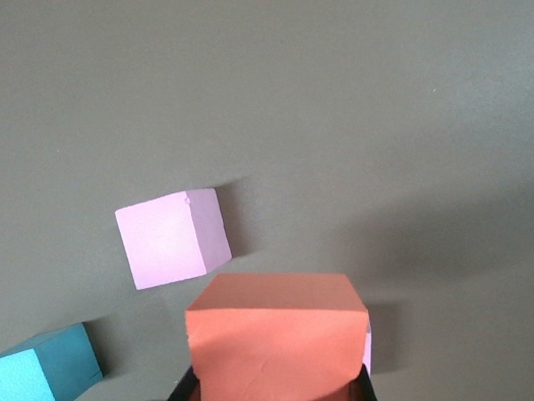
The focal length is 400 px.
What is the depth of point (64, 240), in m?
0.369
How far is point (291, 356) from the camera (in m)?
0.134
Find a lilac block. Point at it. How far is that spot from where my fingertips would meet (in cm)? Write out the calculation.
Where the fingertips would meet: pixel (278, 393), depth ≈ 16.4 cm
Lilac block: pixel (174, 239), depth ≈ 29.2 cm
Forward = object depth - fingertip depth = 29.2 - 16.4 = 12.8 cm
Right of the fingertips ≈ -8.5 cm
Down from the fingertips ≈ -6.6 cm
Straight-line distance = √(forward² + right² + down²) = √(12.8² + (-8.5)² + (-6.6)²) = 16.7 cm
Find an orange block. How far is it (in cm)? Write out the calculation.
Location: (278, 339)
Edge pixels: (194, 370), (359, 370)
Size in the image = 359 - 194 = 165 px
True size ≈ 5.7 cm
Distance = focal length × true size / size in the image = 400 × 5.7 / 165 = 13.8 cm
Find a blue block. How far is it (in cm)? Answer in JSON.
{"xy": [32, 380], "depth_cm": 32.5}
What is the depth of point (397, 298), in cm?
33.9
